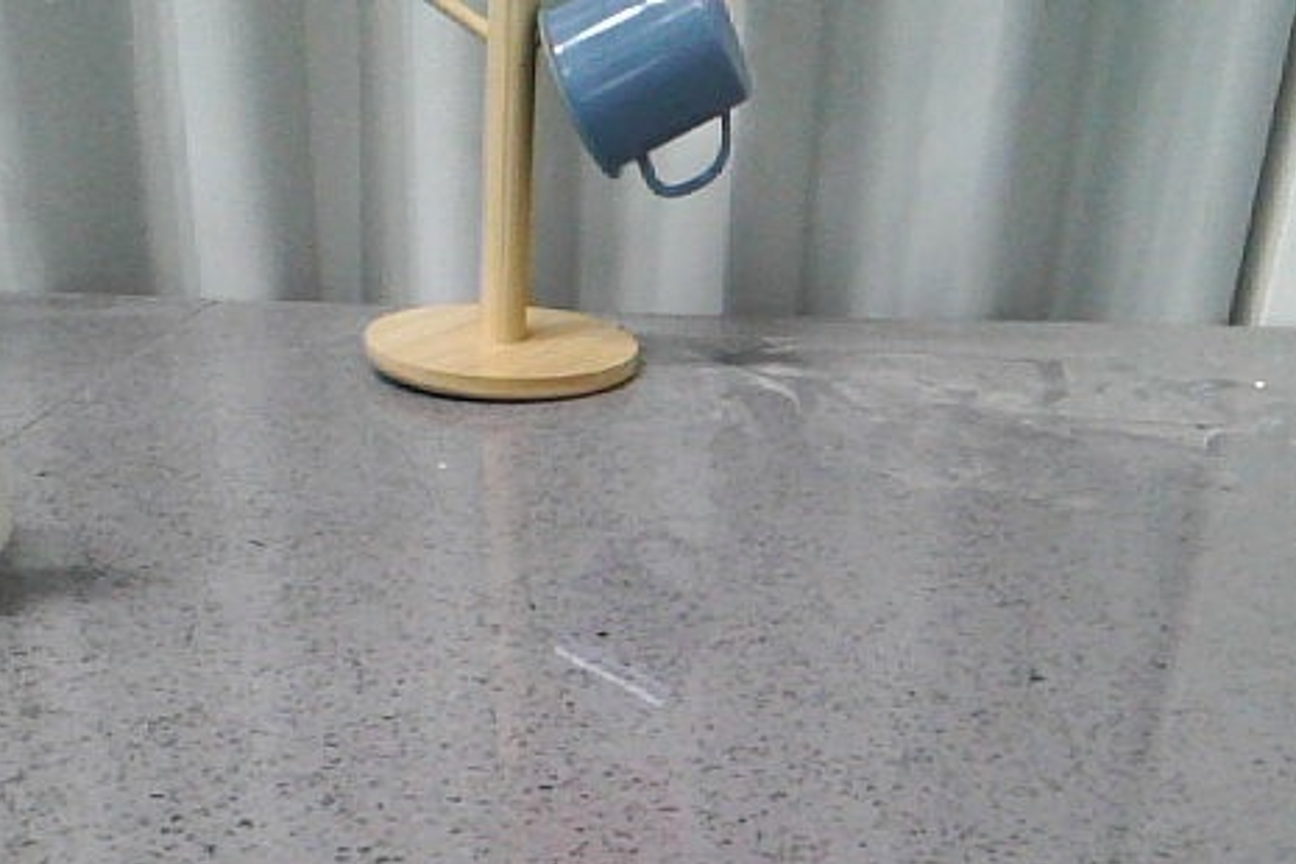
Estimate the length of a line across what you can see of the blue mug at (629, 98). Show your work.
Actual size ~ 7.6 cm
Endpoints: (564, 98), (745, 98)
Apparent size = 745 - 564 = 181 px
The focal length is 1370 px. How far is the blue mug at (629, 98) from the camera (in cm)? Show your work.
Distance from the camera = focal length * actual size / apparent size = 1370 * 7.6 / 181 = 57.5 cm
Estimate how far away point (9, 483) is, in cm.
47.7
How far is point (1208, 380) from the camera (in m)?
0.632
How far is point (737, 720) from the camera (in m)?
0.333
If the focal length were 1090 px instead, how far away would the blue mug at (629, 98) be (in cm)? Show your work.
Distance from the camera = focal length * actual size / apparent size = 1090 * 7.6 / 181 = 45.8 cm
